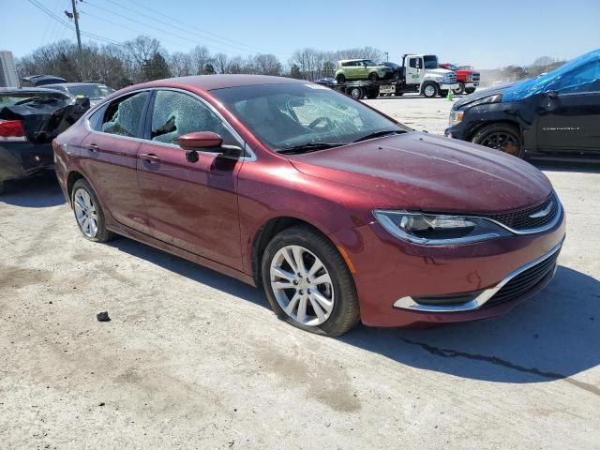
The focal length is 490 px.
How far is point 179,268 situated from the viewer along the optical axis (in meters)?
4.37

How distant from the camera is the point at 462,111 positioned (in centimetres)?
762

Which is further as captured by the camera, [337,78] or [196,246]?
[337,78]

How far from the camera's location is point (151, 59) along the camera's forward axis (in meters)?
69.6

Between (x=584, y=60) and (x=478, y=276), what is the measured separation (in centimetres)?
593

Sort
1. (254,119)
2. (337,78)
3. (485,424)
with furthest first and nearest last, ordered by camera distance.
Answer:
1. (337,78)
2. (254,119)
3. (485,424)

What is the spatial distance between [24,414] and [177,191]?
5.76ft

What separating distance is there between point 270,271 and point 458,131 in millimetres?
5414

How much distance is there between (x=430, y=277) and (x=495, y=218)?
0.49 meters

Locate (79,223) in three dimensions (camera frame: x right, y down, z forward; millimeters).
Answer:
(-2374, -15, 5312)

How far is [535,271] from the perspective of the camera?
2.91m

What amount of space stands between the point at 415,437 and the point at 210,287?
2.14m

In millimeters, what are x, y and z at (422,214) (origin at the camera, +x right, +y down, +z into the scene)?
(654, -58, 2643)

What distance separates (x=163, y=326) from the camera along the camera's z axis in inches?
134

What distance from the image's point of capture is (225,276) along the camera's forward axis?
4.18 m

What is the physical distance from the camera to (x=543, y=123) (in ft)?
23.2

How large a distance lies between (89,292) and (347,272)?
229 cm

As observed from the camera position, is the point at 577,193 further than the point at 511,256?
Yes

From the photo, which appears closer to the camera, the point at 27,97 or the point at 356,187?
the point at 356,187

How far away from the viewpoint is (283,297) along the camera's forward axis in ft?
10.9

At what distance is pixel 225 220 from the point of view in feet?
11.2

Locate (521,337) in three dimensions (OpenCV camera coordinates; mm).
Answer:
(1360, 693, 3029)

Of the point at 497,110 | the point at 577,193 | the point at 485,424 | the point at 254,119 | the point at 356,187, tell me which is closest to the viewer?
the point at 485,424
